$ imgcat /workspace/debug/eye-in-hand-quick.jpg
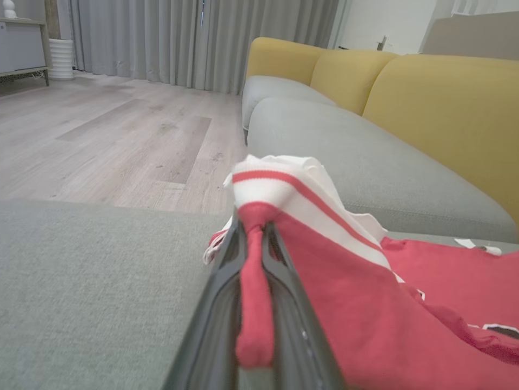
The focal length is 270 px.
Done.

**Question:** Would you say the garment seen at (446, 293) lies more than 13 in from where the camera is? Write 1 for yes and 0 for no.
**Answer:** 0

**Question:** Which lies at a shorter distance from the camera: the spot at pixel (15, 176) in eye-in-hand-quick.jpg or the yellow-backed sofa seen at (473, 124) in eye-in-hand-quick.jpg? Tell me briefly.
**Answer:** The yellow-backed sofa seen at (473, 124) in eye-in-hand-quick.jpg is nearer the lens.

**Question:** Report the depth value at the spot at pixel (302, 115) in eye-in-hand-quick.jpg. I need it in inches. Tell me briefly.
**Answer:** I'd say 39.6 in.

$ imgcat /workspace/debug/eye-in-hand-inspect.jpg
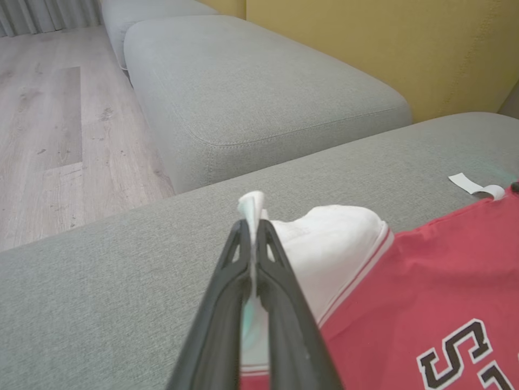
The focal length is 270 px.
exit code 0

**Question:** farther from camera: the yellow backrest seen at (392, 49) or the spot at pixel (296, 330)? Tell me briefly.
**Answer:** The yellow backrest seen at (392, 49) lies farther out.

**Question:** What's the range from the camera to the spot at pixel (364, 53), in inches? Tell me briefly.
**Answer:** Maybe 30.4 in.

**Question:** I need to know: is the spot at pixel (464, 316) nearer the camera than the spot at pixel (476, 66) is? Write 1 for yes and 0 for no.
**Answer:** 1

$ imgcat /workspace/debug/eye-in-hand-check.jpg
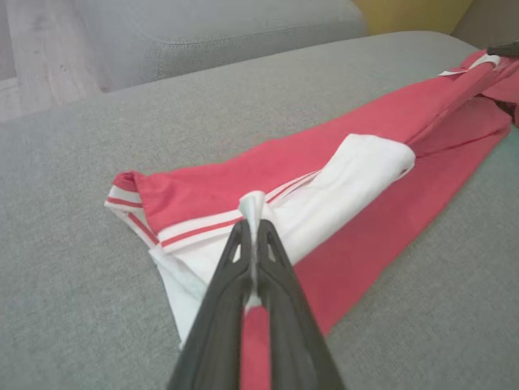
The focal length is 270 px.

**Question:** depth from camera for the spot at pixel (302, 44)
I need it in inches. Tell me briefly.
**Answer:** Close to 21.5 in.

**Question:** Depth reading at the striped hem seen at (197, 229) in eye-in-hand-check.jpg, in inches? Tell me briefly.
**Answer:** Maybe 6.4 in.

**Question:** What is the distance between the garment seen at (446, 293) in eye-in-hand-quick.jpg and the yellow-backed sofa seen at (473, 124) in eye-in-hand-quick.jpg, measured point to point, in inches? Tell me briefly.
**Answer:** 30.2 in

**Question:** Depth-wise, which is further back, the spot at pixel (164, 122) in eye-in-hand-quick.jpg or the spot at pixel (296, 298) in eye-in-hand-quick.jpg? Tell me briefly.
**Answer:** The spot at pixel (164, 122) in eye-in-hand-quick.jpg lies farther out.

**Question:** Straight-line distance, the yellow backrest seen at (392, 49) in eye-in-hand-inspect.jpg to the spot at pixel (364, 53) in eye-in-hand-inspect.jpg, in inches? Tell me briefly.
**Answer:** Approximately 3.6 in.

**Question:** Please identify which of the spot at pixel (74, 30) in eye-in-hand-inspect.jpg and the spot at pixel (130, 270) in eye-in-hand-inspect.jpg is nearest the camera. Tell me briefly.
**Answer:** The spot at pixel (130, 270) in eye-in-hand-inspect.jpg, by the look of it.

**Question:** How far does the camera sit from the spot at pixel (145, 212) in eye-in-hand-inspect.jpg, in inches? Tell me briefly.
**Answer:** Roughly 11.5 in from the viewpoint.

